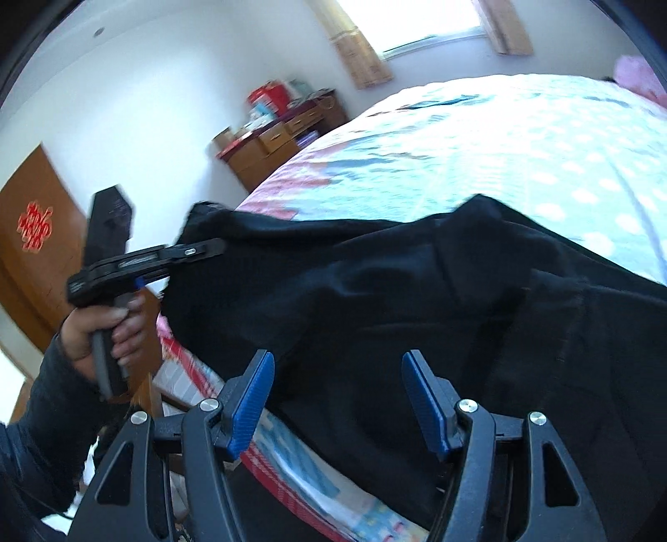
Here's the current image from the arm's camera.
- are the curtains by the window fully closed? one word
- No
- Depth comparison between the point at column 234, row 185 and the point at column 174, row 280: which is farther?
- The point at column 234, row 185 is deeper.
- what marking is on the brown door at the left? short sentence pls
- It has a red, cut-out style Chinese character decoration on it.
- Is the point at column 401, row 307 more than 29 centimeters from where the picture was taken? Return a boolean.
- false
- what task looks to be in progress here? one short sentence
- Someone seems to be handling or spreading out dark cloth beside a bed using hand-held grippers.
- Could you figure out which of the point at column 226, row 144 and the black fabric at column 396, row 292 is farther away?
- The point at column 226, row 144 sits farther back.
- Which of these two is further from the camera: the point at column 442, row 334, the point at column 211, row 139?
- The point at column 211, row 139.
